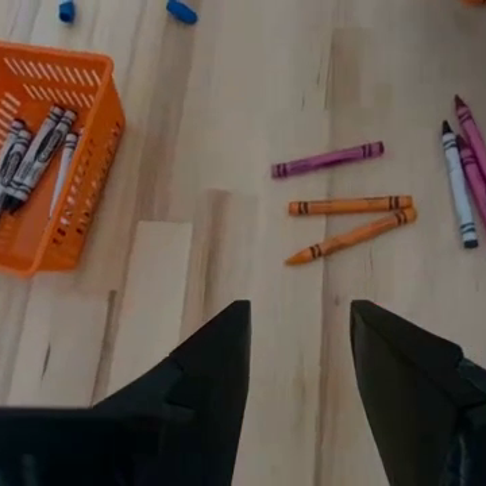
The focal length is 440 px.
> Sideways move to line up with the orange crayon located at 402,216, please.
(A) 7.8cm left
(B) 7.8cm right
(B)
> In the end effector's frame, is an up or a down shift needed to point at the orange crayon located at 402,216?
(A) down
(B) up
(A)
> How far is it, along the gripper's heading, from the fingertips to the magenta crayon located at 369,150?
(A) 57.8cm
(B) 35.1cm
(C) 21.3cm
(C)
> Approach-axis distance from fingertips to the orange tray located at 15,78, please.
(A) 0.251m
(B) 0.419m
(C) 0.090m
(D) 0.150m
(A)
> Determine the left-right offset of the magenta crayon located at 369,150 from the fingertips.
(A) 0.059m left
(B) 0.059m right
(B)
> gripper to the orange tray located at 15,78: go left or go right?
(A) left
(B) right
(A)
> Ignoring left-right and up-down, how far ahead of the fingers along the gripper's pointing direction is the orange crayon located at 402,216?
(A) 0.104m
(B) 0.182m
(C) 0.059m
(B)
